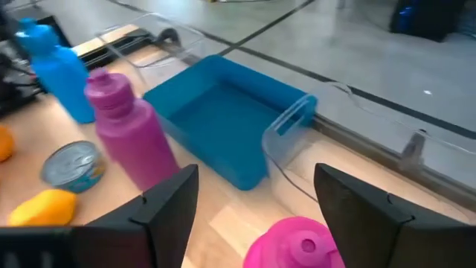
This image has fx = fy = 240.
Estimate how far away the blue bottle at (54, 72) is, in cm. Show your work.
Real span ≈ 7.7 cm
Opposite edges: (41, 83), (76, 55)
Span in pixels = √((76 - 41)² + (83 - 55)²) = 45 px
Distance from the camera = focal length · real span / span in pixels = 240 · 7.7 / 45 = 41.1 cm
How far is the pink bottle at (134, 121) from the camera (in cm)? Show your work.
Real span ≈ 7.0 cm
Opposite edges: (102, 140), (154, 110)
Span in pixels = √((154 - 102)² + (140 - 110)²) = 60 px
Distance from the camera = focal length · real span / span in pixels = 240 · 7.0 / 60 = 28.0 cm
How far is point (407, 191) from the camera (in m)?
0.34
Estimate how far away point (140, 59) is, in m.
0.65
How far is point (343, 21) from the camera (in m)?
2.61
